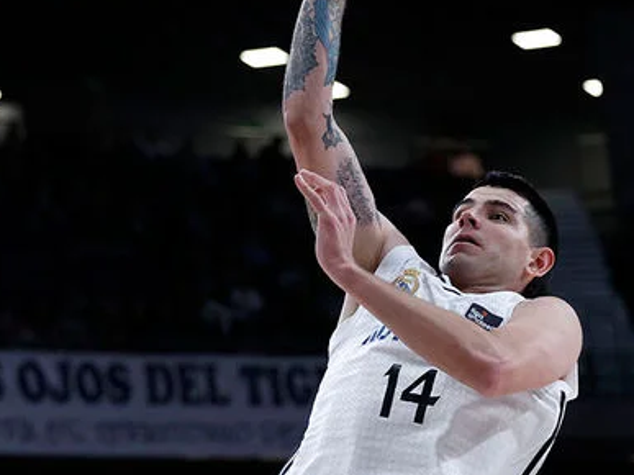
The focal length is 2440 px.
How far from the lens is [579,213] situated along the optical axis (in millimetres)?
31120

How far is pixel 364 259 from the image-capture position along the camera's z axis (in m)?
6.09

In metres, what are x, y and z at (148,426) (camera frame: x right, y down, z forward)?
(-1.77, 1.99, 25.59)

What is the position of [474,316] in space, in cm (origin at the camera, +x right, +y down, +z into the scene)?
(38, 19, 596)

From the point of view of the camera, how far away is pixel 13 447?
82.4 ft

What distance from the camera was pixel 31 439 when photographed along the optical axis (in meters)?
25.2

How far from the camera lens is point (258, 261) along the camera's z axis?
93.5 feet

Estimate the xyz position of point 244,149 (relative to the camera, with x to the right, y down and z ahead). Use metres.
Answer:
(-0.92, -1.11, 31.03)

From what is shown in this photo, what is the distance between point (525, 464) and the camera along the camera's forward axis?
19.8 feet

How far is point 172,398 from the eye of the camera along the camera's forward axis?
84.5ft

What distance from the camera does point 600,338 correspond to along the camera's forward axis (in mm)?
27468

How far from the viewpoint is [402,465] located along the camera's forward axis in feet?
19.1
